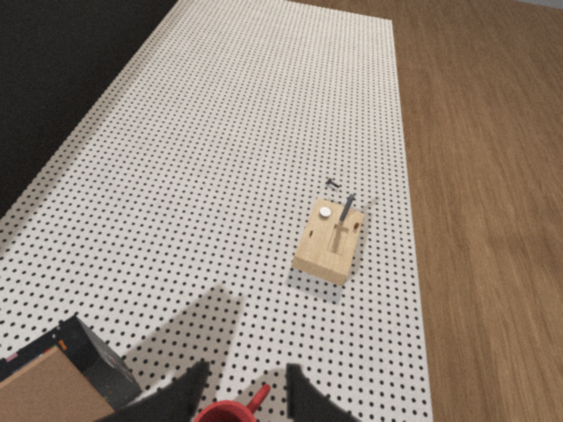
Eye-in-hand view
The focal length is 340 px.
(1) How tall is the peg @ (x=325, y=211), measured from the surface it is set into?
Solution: 0.7 cm
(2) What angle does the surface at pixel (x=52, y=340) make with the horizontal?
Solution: 0 deg
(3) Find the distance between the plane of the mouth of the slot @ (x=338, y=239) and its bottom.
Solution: 0.6 cm
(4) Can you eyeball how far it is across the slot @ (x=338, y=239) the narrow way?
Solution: 2.6 cm
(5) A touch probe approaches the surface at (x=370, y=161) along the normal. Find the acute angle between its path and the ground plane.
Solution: 90 deg
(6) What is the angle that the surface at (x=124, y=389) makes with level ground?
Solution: 90 deg
